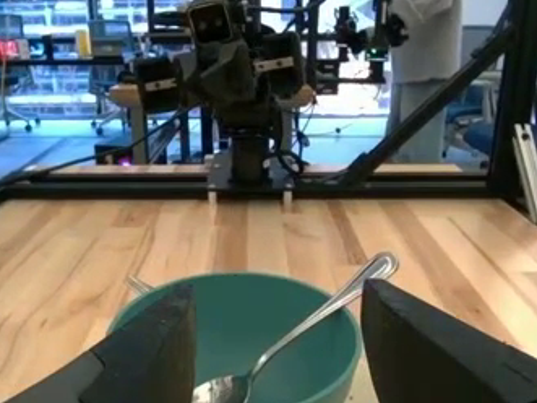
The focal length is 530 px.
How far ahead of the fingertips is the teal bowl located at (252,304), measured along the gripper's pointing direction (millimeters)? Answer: Approx. 234 millimeters.
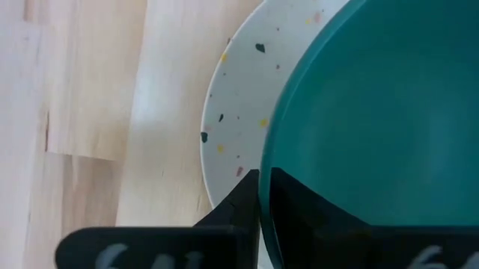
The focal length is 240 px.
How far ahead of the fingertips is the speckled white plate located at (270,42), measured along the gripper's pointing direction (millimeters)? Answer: Approx. 45 millimeters.
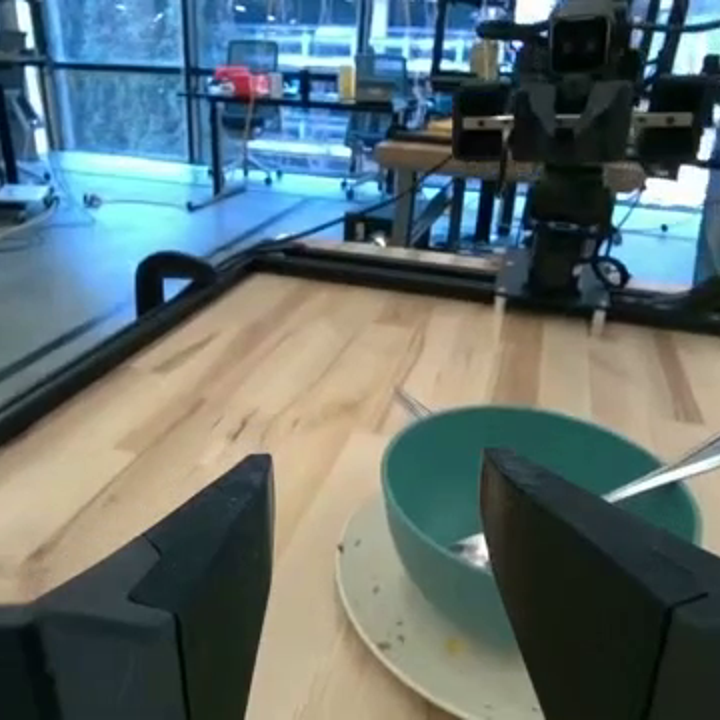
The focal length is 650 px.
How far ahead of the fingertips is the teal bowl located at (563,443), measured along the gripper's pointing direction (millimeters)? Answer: Approx. 240 millimeters.
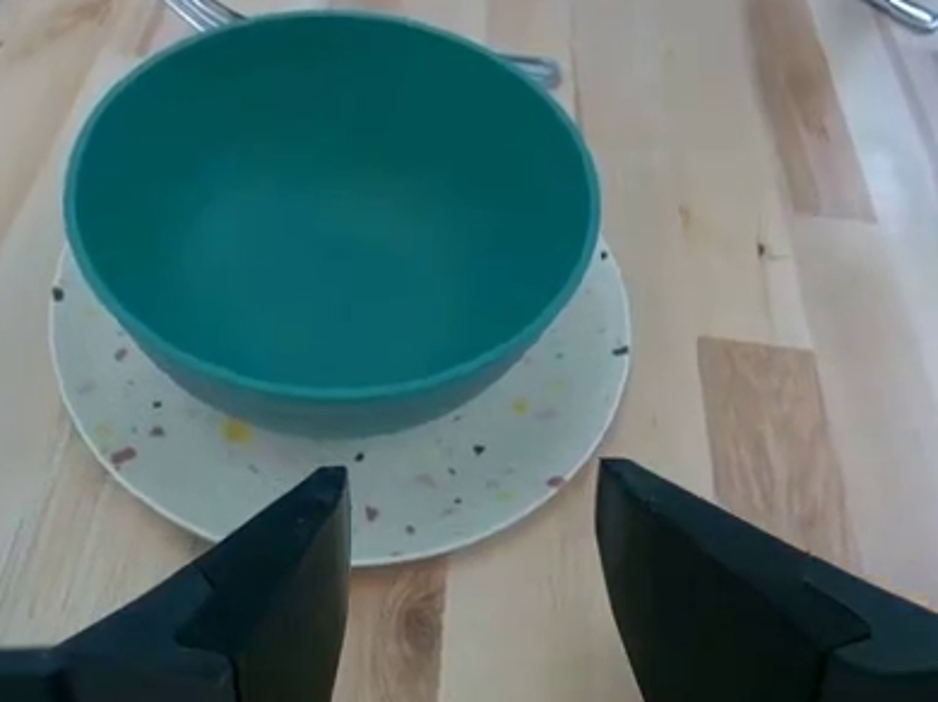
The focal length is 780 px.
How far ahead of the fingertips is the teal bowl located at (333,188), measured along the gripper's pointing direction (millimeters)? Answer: Approx. 195 millimeters.
